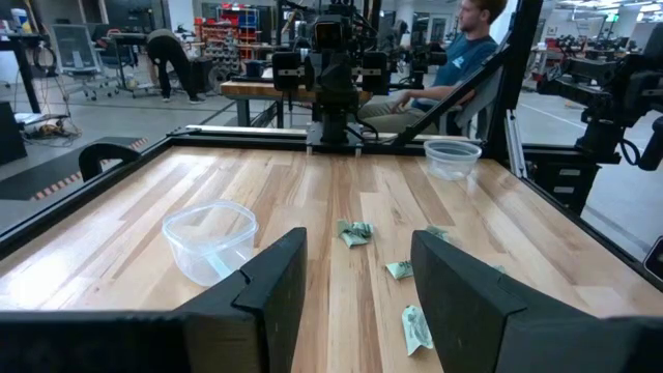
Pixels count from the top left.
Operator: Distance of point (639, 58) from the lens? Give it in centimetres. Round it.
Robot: 60 cm
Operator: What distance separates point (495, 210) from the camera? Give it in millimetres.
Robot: 523 mm
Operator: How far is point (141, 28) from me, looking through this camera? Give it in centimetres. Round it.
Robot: 416 cm
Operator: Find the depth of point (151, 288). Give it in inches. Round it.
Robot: 13 in
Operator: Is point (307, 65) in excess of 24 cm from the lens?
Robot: Yes
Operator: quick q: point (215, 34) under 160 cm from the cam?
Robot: No
